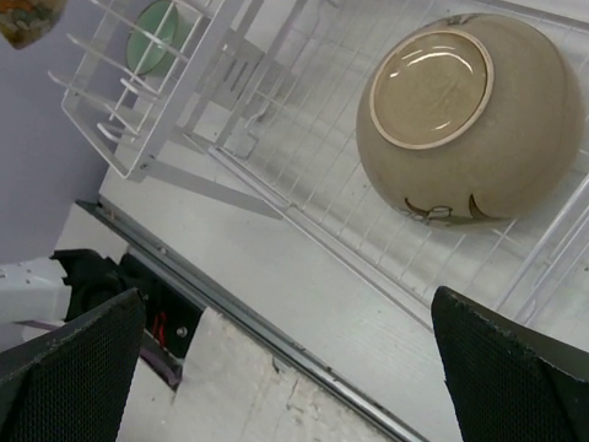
(1) Order the beige bowl @ <470, 114> and the pale mint-green bowl @ <176, 30> by distance to the camera: which is closest?
Solution: beige bowl
(2) Estimate depth: the dish rack @ <257, 93>. Give it in meters. Roughly is fine. Number only.
Solution: 0.61
(3) width check, the beige bowl @ <470, 114> vs 0.11 m: is it wider
Solution: Yep
